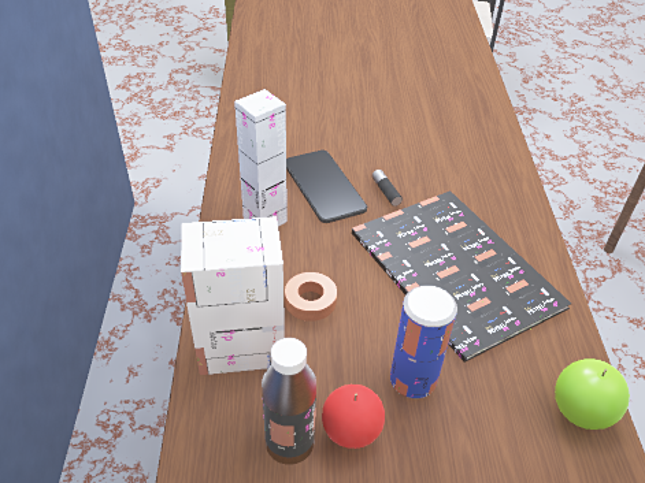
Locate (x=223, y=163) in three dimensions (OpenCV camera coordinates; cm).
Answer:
(-14.9, -11.7, 100.9)

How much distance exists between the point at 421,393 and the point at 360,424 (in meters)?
0.101

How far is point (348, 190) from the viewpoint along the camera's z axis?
960 millimetres

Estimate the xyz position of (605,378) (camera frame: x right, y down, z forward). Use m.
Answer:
(0.290, 0.140, 0.663)

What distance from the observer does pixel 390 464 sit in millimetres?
661

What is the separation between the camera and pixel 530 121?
235.5 cm

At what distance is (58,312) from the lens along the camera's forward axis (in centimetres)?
134.5

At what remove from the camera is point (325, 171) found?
990 mm

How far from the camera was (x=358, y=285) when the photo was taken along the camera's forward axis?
2.750 feet

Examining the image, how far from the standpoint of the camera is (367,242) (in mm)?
880

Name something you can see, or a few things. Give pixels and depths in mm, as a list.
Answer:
- can (422,341): 644 mm
- phone (325,186): 965 mm
- battery (386,188): 954 mm

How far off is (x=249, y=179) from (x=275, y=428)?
0.350 m

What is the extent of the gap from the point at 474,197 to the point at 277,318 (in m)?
0.421

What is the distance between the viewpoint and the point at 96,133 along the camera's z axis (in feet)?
5.271
